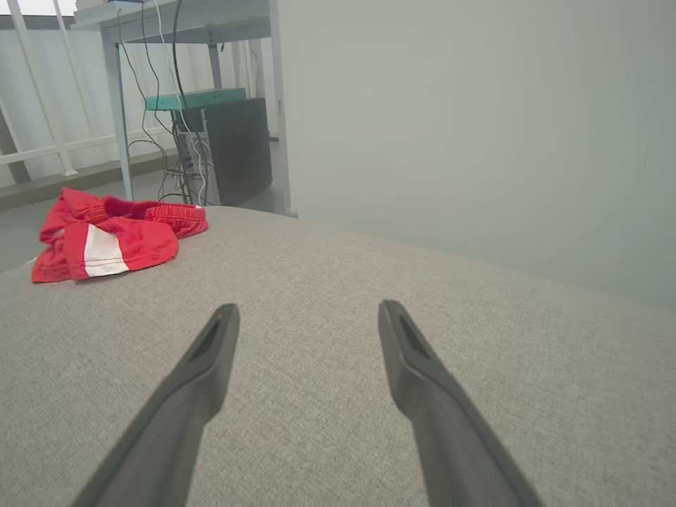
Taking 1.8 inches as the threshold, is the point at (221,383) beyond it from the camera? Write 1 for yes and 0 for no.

1

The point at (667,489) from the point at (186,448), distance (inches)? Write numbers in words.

nine inches

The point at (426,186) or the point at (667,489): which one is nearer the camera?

the point at (667,489)

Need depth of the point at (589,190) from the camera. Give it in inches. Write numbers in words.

twenty-two inches

